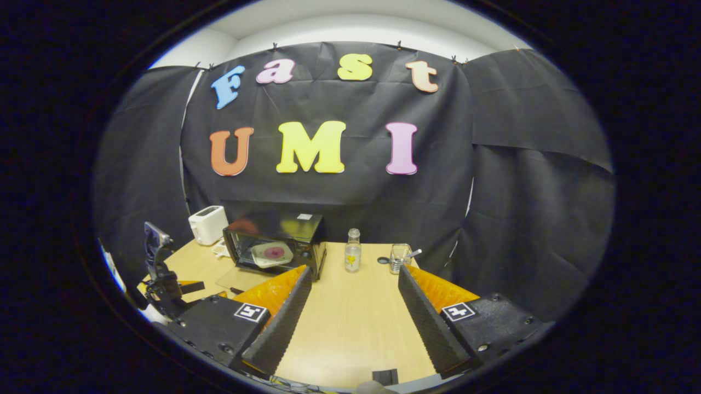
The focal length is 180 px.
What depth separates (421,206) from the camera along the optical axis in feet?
2.52

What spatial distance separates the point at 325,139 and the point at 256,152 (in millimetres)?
336

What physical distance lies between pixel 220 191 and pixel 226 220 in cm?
17.5

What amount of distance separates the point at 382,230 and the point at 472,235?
419 mm

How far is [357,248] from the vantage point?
18.74 inches

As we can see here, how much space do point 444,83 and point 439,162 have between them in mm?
512

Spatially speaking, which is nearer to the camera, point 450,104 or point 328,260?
point 328,260

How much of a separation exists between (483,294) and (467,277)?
0.13 m

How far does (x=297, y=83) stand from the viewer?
2.082 ft

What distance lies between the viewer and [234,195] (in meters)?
0.73

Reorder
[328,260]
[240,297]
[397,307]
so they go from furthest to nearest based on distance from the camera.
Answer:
[328,260] → [397,307] → [240,297]

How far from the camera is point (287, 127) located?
0.68m

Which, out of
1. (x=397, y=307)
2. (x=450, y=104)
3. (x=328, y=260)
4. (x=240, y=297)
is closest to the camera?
(x=240, y=297)

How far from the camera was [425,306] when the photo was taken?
0.08 meters

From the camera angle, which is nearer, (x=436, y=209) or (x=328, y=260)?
(x=328, y=260)

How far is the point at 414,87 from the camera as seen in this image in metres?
0.63

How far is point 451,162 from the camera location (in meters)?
0.71

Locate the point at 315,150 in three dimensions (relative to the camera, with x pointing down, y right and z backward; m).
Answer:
(-0.251, -0.154, -0.708)

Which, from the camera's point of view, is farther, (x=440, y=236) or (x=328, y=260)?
(x=440, y=236)

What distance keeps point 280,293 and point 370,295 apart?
0.34m

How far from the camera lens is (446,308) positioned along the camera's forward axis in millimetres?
65

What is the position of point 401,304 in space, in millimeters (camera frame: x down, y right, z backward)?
(270, 116, -326)

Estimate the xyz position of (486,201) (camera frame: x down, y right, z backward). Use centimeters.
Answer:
(-0.3, 53.2, -53.3)
